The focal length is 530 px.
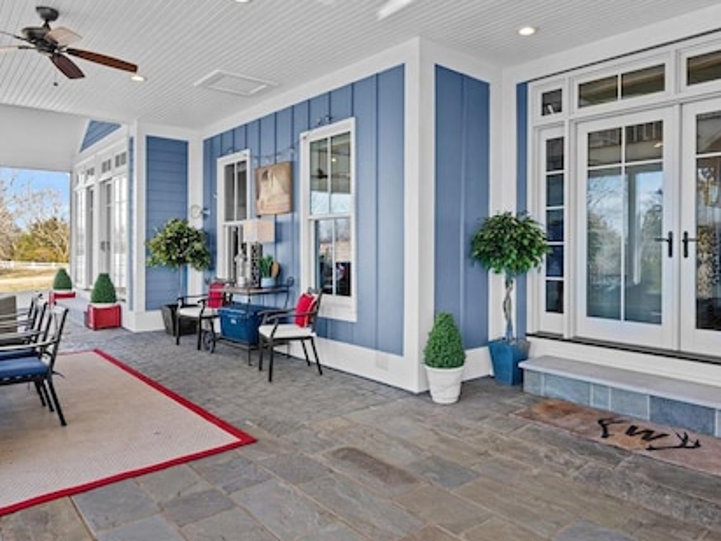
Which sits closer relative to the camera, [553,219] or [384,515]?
[384,515]

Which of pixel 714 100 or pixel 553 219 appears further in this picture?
pixel 553 219

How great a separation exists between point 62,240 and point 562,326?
1147cm

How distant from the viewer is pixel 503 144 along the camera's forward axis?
5177 millimetres

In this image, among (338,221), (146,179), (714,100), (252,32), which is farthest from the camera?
(146,179)

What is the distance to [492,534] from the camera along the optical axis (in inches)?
92.3

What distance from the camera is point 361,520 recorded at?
2510 millimetres

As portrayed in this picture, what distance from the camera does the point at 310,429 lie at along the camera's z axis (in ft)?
12.3

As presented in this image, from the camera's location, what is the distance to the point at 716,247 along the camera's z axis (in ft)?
12.7

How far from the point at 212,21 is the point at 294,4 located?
2.71 feet

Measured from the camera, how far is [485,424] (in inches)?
149

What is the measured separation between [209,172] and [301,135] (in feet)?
9.10

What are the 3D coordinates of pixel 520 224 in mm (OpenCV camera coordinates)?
(1481, -421, 4723)

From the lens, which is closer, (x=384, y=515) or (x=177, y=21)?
(x=384, y=515)

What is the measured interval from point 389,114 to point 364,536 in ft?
11.8

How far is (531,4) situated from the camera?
3806 mm

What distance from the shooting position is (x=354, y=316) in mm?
5310

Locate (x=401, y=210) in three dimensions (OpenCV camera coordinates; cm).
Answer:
(38, -54, 472)

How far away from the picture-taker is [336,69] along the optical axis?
5.41 metres

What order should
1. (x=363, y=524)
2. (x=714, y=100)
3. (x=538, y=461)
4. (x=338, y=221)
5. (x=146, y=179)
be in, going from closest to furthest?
(x=363, y=524) < (x=538, y=461) < (x=714, y=100) < (x=338, y=221) < (x=146, y=179)

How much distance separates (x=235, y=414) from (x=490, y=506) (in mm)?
2220

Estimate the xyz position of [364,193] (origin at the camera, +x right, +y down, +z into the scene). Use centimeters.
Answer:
(6, -76, 516)

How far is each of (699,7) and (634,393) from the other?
293 centimetres
